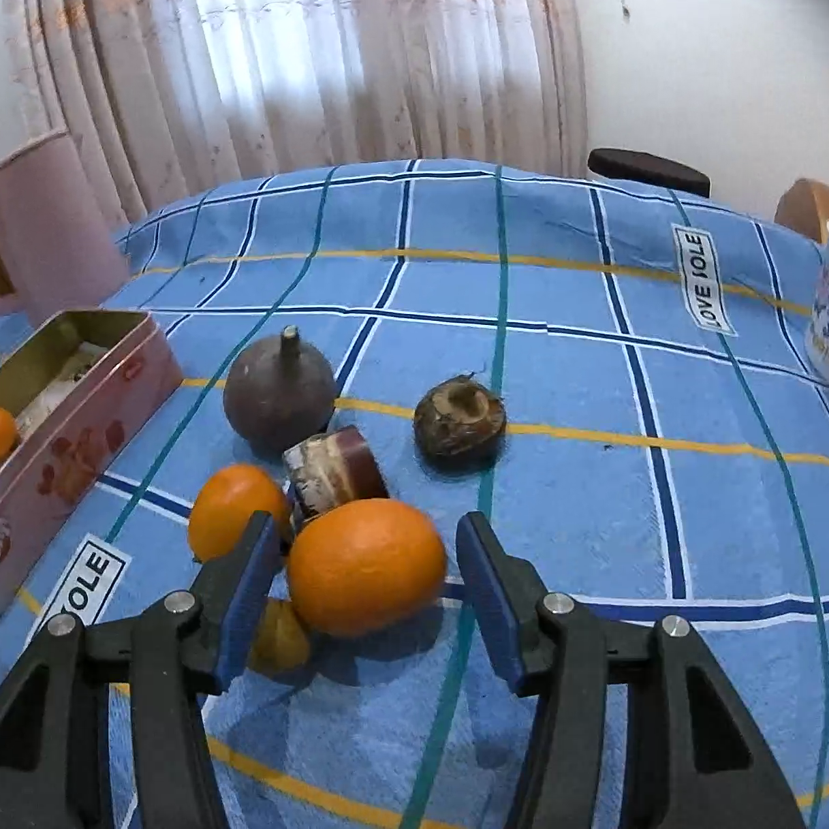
Drawing a vertical line through the purple round fruit near (283, 397), how many of the brown fruit near (460, 421) and the purple round fruit near (283, 397) lie strictly to its right in the picture: one or none? Return JSON. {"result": "one"}
Turning the photo upside down by flipping it top to bottom, on which side would the purple round fruit near (283, 397) appear, left or right? Return JSON. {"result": "left"}
In a camera frame with z pointing forward, is the z-offset from the bigger orange near (368, 567) to the purple round fruit near (283, 397) negative or positive? Return JSON. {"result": "positive"}
Viewing this photo on a small screen that starts at the top and scrolls down, which of the bigger orange near (368, 567) or the brown fruit near (460, 421) comes into view first? Return JSON. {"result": "the brown fruit"}
Suppose the bigger orange near (368, 567) and the purple round fruit near (283, 397) traded spots. Would the bigger orange near (368, 567) then be nearer the camera than the purple round fruit near (283, 397)? Return JSON. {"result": "no"}
